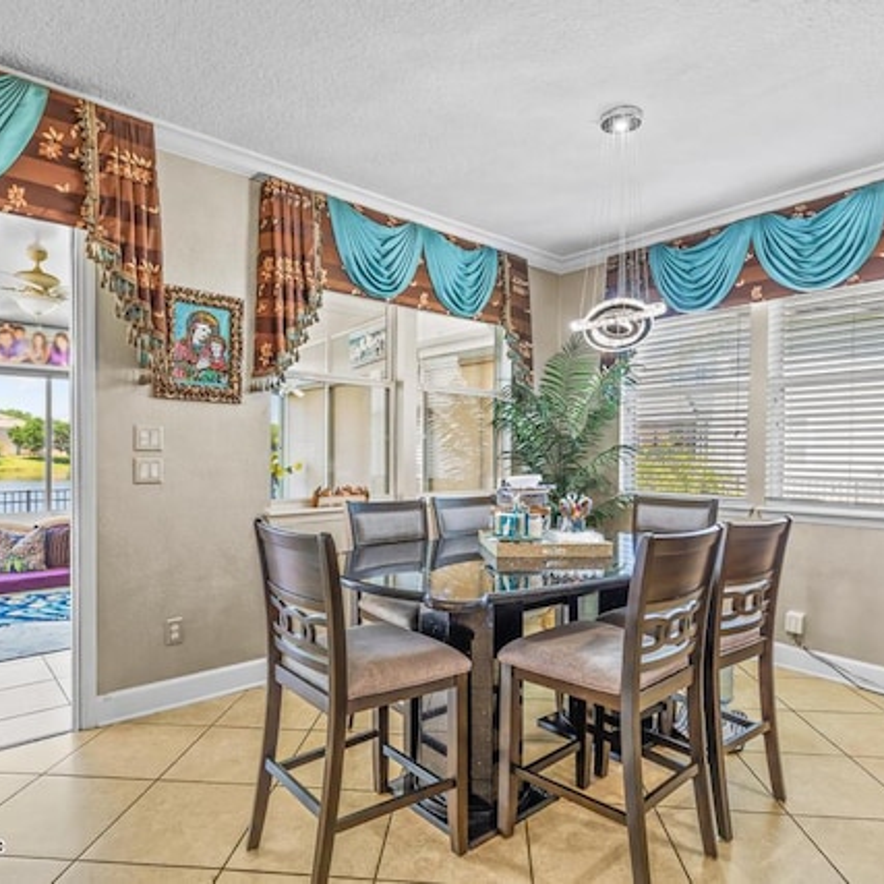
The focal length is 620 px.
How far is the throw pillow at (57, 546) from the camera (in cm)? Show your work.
Opposite edges: (57, 524), (57, 568)
Physical size ≈ 41.0 cm
Size in pixels = 568 - 524 = 44 px
Distance from the camera = focal length · physical size / size in pixels = 620 · 41.0 / 44 = 577.7 cm
